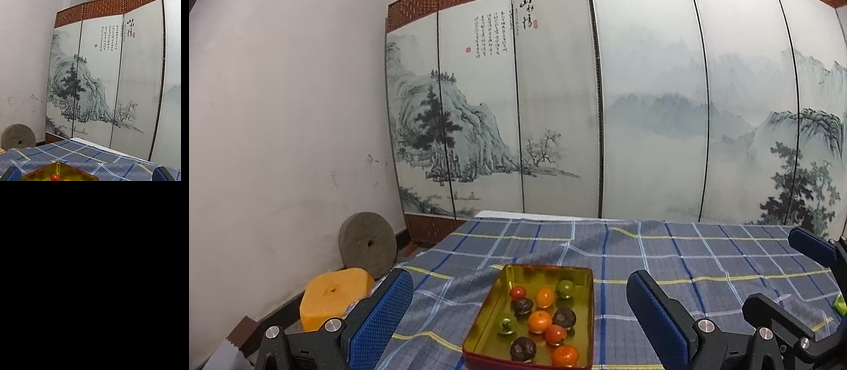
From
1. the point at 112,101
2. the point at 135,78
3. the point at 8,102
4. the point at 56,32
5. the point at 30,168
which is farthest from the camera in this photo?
the point at 56,32

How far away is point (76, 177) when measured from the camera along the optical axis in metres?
0.457

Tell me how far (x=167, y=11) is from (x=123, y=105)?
2.866 ft

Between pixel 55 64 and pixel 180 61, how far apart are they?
146.1cm

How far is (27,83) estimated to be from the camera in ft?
6.073

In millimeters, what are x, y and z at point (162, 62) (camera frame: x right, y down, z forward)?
(492, -210, 984)

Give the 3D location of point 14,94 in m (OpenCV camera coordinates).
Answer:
(-0.915, 0.023, 1.728)

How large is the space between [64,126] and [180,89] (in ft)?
4.387

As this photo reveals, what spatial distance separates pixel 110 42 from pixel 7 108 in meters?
1.360

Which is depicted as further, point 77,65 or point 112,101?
point 77,65

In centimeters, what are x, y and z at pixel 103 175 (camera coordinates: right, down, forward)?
(5.1, 31.2, 51.1)

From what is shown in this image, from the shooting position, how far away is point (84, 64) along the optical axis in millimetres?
1645

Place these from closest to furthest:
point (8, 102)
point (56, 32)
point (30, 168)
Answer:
point (30, 168)
point (8, 102)
point (56, 32)

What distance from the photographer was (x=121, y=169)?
1.792ft

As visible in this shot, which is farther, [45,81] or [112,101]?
[45,81]

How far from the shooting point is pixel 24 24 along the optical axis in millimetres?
1713

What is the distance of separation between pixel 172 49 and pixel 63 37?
52.76 inches

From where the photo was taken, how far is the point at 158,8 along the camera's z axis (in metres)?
1.019

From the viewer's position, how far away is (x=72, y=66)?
1745 mm

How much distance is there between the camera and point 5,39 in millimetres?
1557

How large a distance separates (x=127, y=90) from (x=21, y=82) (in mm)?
1264

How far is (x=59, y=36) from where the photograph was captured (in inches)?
75.35

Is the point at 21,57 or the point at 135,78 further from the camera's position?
the point at 21,57
